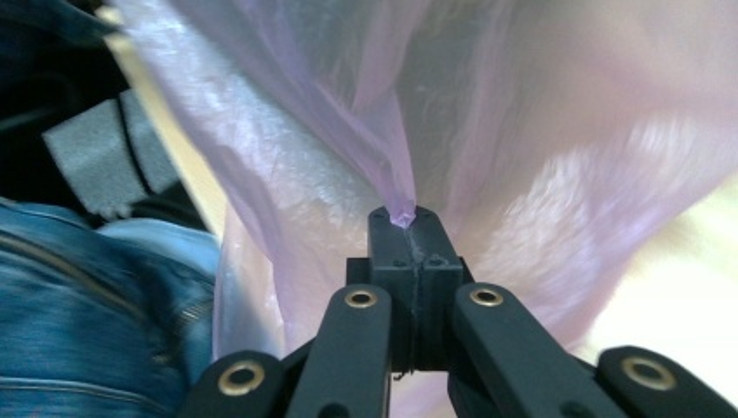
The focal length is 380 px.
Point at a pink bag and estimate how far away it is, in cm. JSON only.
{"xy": [530, 115], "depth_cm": 19.4}
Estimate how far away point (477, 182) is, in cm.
19.2
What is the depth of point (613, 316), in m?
0.161
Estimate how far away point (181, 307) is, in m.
0.234
